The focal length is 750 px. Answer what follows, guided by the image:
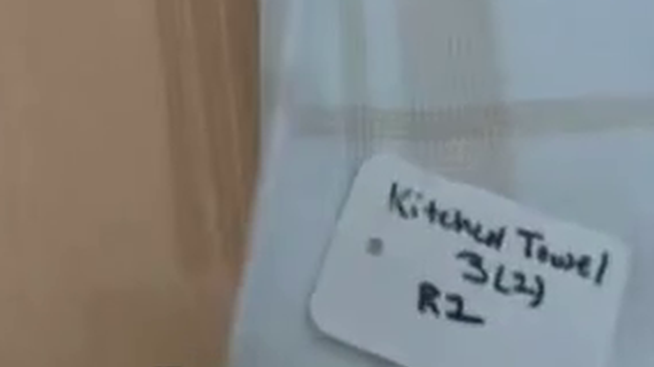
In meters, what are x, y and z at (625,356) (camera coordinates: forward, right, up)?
(0.131, 0.050, -0.030)

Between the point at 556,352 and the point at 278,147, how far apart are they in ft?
0.201

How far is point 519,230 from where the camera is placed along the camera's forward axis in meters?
0.137

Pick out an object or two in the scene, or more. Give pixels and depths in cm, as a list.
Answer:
- paper label tag (476, 290): 13.4 cm

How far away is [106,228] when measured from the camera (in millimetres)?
148

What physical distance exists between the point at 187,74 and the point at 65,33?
0.029m

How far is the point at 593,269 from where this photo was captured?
134 millimetres

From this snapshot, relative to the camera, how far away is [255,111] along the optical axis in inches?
6.00

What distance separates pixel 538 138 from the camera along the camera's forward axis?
0.143 meters

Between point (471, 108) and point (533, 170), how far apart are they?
1.6cm

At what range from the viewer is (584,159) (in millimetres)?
141

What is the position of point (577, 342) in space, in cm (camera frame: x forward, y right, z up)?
(13.1, 4.2, -2.7)

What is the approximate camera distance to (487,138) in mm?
143

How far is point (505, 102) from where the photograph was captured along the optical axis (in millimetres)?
145

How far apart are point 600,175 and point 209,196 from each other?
0.072 m
